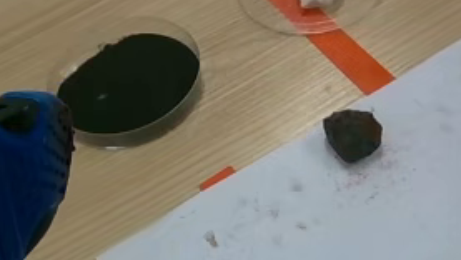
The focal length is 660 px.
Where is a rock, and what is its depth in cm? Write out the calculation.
Location: (355, 132)
Edges: (330, 145), (376, 122)
Apparent span = sqrt((376 - 330)**2 + (145 - 122)**2) = 51 px
Real span ~ 2.5 cm
Distance from the camera = focal length * real span / apparent span = 660 * 2.5 / 51 = 32.4 cm
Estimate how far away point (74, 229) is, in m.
0.322
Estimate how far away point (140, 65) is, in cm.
38.2
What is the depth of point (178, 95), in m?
0.363
